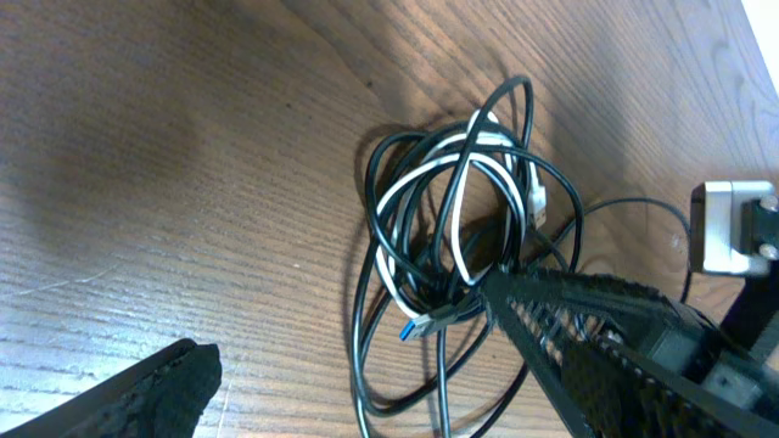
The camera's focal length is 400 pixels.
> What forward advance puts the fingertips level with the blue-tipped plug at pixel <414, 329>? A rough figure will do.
Around 9 centimetres to go.
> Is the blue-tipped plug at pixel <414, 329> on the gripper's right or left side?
Right, I think.
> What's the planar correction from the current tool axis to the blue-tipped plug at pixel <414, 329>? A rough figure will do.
The gripper should go 1 centimetre to the right and 7 centimetres down.
